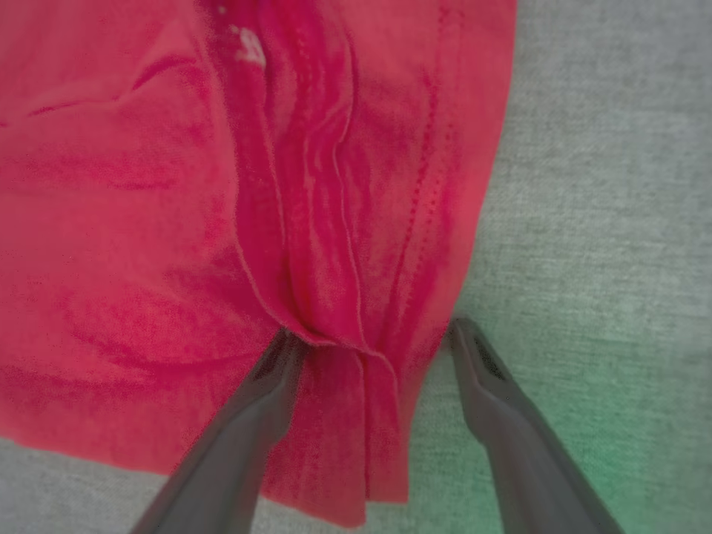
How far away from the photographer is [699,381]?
0.261 feet

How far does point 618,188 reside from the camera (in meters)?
0.083

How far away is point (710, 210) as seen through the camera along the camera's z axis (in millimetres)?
79

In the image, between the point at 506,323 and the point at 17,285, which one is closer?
the point at 506,323

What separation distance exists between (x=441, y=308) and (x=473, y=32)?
0.224 ft

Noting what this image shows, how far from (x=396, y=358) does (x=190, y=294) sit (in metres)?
0.061

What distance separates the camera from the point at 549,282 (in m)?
0.086

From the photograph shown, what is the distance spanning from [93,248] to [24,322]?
1.55 inches

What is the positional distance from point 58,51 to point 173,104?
0.045 metres

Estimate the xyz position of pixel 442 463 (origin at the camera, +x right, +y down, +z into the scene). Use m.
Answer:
(0.023, 0.052, 0.094)

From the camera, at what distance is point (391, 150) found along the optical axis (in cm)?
9.0

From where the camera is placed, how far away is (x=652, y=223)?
3.20 inches

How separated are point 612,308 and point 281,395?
8.0 centimetres

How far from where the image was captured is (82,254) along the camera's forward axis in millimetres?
112

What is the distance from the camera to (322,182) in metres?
0.092

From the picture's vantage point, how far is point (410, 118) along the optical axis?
0.088 meters

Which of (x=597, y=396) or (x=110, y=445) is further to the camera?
(x=110, y=445)

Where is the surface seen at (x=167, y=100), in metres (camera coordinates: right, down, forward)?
(-0.050, -0.044, 0.097)

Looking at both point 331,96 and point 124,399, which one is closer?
point 331,96

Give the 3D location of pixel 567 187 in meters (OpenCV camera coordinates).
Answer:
(0.051, -0.019, 0.085)

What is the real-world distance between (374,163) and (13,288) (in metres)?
0.125
